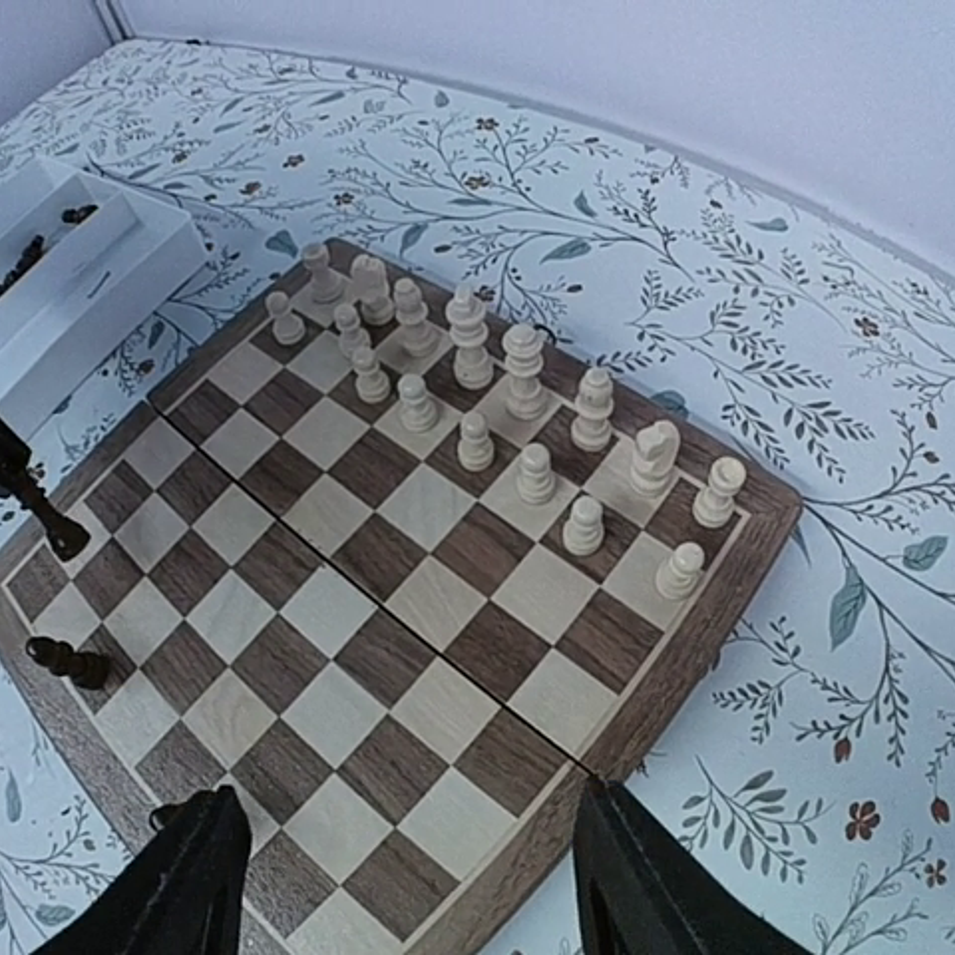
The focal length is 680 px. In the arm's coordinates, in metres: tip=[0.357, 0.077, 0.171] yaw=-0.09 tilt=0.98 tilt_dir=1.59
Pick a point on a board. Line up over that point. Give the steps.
Board: pixel (357, 637)
Spot straight below the gripper: (472, 828)
Offset right in the image ≈ -0.041 m
Offset up in the image ≈ 0.074 m
Image right, in the arm's axes = (cos(yaw), sin(yaw)) = (cos(-0.09), sin(-0.09)) = (0.996, -0.090)
Image up, in the arm's axes = (-sin(yaw), cos(yaw)) = (0.090, 0.996)
Move = offset right × image right + offset up × image up = -0.041 × (0.996, -0.090) + 0.074 × (0.090, 0.996) = (-0.034, 0.077) m
Target = tip + move = (0.357, 0.077) + (-0.034, 0.077) = (0.323, 0.154) m
Distance to move = √((-0.034)² + 0.077²) = 0.084 m
Lined up already (within 0.02 m)? 0.084 ≥ 0.02, so no
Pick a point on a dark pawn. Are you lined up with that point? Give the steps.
Dark pawn: pixel (86, 667)
Spot straight below the gripper: (472, 828)
Offset right in the image ≈ -0.154 m
Offset up in the image ≈ 0.060 m
Image right, in the arm's axes = (cos(yaw), sin(yaw)) = (cos(-0.09), sin(-0.09)) = (0.996, -0.090)
Image up, in the arm's axes = (-sin(yaw), cos(yaw)) = (0.090, 0.996)
Move = offset right × image right + offset up × image up = -0.154 × (0.996, -0.090) + 0.060 × (0.090, 0.996) = (-0.148, 0.074) m
Target = tip + move = (0.357, 0.077) + (-0.148, 0.074) = (0.209, 0.151) m
Distance to move = √((-0.148)² + 0.074²) = 0.165 m
Lined up (within 0.02 m)? 0.165 ≥ 0.02, so no
